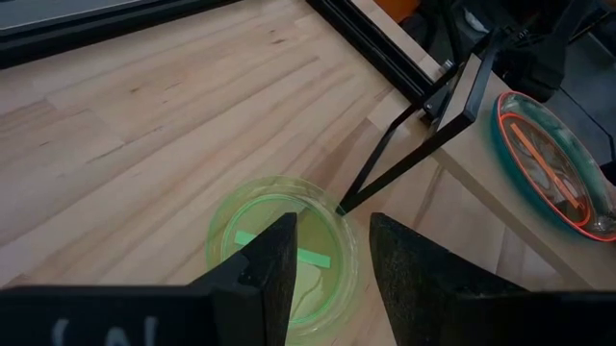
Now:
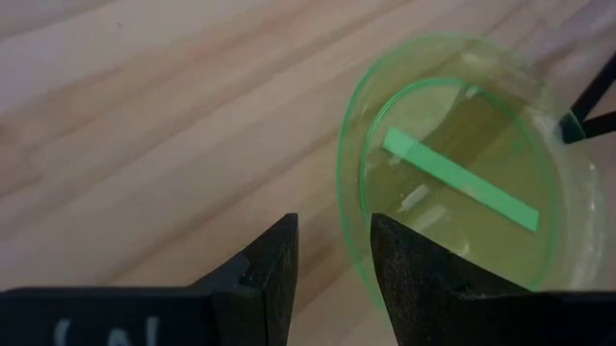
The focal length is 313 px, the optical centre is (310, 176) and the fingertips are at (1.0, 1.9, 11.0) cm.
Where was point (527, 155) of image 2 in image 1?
[320, 228]
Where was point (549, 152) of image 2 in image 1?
[331, 224]
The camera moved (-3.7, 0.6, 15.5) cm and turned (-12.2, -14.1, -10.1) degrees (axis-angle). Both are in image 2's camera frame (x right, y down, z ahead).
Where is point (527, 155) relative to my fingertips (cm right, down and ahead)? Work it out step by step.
Same point in image 1: (320, 228)
Lens distortion: small
Without the rotation = (320, 228) rotated by (12.2, 14.1, 10.1) degrees = (395, 169)
Shift in x = 395 - 527 = -132 px
Pixels from centre = 395 - 310 = 85 px
Depth = (focal length * move right - pixels from centre * move ahead) / shift = (313 * (-3.7) - 85 * 15.5) / (-132) = (-1158.1 - 1317.5) / (-132) = -2475.6 / (-132) = 18.8 cm
Right of the camera ≈ 13.2 cm
Down from the camera ≈ -1.3 cm
From the fingertips = (right, down, depth) - fingertips = (13.2, -1.3, 18.8) - (1.0, 1.9, 11.0) = (12.2, -3.2, 7.8) cm
Between the fingers? no
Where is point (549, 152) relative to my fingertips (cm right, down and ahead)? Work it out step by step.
Same point in image 1: (331, 224)
Lens distortion: small
Without the rotation = (331, 224) rotated by (12.2, 14.1, 10.1) degrees = (407, 168)
Shift in x = 407 - 549 = -142 px
Pixels from centre = 407 - 310 = 97 px
Depth = (focal length * move right - pixels from centre * move ahead) / shift = (313 * (-3.7) - 97 * 15.5) / (-142) = (-1158.1 - 1503.5) / (-142) = -2661.6 / (-142) = 18.7 cm
Right of the camera ≈ 14.5 cm
Down from the camera ≈ -1.4 cm
From the fingertips = (right, down, depth) - fingertips = (14.5, -1.4, 18.7) - (1.0, 1.9, 11.0) = (13.5, -3.3, 7.7) cm
Between the fingers? no
